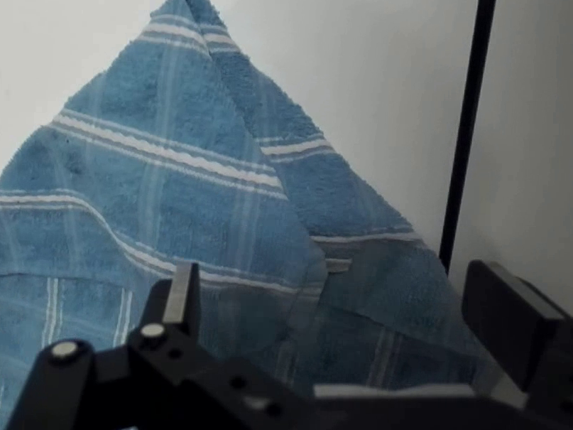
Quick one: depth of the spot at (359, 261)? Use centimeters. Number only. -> 28.0
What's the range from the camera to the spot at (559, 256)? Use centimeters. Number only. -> 27.6
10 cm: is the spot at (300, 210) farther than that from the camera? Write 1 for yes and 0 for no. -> 1
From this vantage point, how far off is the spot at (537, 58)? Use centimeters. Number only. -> 25.0
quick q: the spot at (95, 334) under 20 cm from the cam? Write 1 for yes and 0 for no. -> 0
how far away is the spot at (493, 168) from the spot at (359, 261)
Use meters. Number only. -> 0.085
